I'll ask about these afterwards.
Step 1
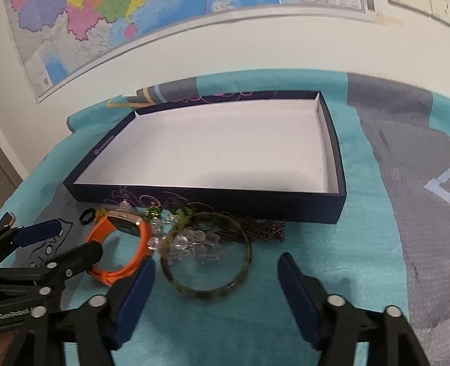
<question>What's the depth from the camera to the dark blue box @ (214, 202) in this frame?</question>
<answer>160 millimeters</answer>
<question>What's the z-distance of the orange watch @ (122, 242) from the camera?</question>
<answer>171 millimeters</answer>
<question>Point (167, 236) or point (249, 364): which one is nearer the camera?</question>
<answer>point (249, 364)</answer>
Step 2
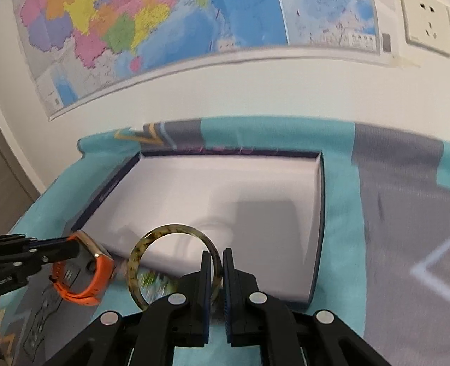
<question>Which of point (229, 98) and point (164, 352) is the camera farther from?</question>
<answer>point (229, 98)</answer>
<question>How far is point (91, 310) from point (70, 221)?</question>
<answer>191 millimeters</answer>
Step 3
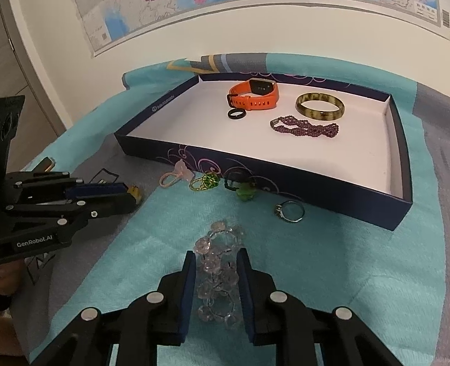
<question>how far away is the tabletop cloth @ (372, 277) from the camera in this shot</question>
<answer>101 millimeters</answer>
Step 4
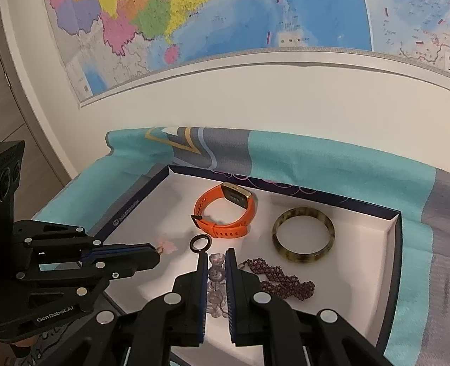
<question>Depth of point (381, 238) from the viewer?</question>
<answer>167 millimeters</answer>
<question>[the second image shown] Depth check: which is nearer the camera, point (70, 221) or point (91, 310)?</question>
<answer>point (91, 310)</answer>
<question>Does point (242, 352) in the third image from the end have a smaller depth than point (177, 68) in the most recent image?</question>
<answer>yes</answer>
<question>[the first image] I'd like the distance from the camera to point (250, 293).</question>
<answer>121 millimeters</answer>
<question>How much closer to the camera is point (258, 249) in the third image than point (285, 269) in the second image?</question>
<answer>39 millimeters</answer>
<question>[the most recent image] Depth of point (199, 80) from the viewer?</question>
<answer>301 millimeters</answer>
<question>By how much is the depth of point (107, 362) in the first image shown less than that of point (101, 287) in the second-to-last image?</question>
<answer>92 millimeters</answer>
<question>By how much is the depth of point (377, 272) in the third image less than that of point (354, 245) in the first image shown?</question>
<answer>24 millimeters</answer>
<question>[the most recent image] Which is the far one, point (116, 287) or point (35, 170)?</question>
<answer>point (35, 170)</answer>
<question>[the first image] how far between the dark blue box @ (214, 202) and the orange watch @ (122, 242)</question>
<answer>91 millimeters</answer>
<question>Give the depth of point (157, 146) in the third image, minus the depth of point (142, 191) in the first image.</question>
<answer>26 millimeters</answer>
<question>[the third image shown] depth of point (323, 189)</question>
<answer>133 millimeters</answer>
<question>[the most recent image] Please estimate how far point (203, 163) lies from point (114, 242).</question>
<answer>203 millimeters</answer>
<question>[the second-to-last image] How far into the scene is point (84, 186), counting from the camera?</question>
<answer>162 millimeters</answer>
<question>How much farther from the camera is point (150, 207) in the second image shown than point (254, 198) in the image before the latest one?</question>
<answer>109 millimeters</answer>
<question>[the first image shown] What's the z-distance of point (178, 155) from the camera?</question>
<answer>248 millimeters</answer>
